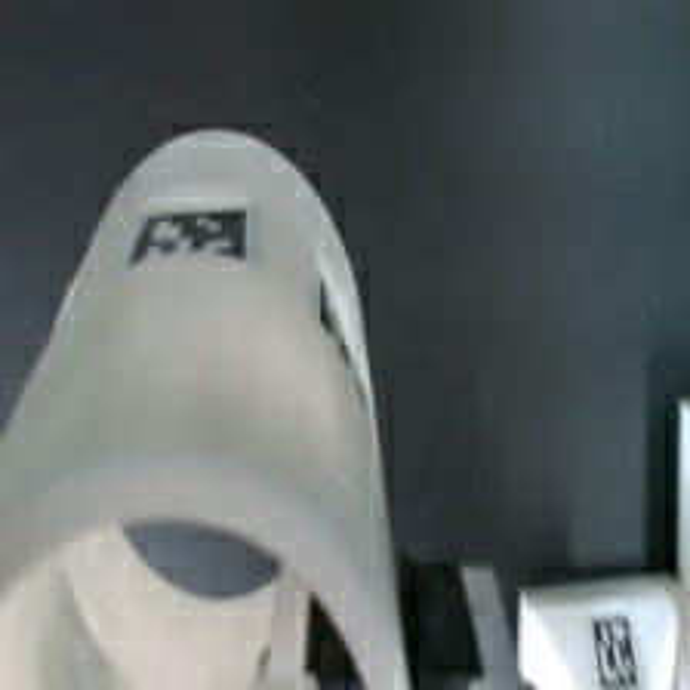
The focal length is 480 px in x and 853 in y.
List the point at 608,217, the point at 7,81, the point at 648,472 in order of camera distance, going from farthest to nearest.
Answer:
the point at 648,472, the point at 608,217, the point at 7,81

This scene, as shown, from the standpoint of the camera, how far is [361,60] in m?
0.220

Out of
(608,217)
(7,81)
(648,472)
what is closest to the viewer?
(7,81)

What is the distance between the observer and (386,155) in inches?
8.93

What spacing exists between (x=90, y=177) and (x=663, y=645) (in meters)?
0.316

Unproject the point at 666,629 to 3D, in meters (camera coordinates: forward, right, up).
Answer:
(0.261, 0.170, -0.088)

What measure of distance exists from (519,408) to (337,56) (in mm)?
133

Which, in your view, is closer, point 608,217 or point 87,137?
point 87,137

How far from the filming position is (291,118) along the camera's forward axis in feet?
0.726

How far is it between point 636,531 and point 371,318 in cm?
16.1

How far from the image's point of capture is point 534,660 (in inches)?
10.25

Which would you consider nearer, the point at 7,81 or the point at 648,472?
the point at 7,81

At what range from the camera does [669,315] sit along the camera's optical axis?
0.249 m

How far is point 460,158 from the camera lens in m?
0.230

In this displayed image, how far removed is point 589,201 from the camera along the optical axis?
23.7 cm

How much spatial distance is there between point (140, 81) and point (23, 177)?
0.057m

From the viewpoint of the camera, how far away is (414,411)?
246 millimetres

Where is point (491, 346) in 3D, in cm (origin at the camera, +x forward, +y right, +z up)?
(24.4, 7.1, -0.2)

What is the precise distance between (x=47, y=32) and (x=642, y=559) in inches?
12.93

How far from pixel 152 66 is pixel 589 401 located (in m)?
0.230

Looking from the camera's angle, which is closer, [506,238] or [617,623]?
[506,238]

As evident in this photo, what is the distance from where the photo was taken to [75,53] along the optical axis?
0.210 m

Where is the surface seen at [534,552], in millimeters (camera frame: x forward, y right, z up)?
(263, 99, -65)
